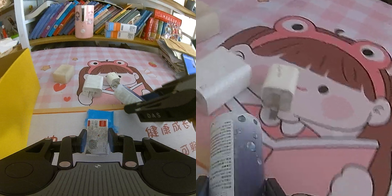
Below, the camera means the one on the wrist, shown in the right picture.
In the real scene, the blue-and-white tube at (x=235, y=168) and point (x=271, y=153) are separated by 78 mm, point to point.
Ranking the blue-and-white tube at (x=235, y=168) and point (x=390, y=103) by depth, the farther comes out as point (x=390, y=103).
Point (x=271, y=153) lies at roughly 201 mm from the camera.
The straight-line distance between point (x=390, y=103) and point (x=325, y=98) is 67 mm.
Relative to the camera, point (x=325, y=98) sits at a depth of 245 mm.
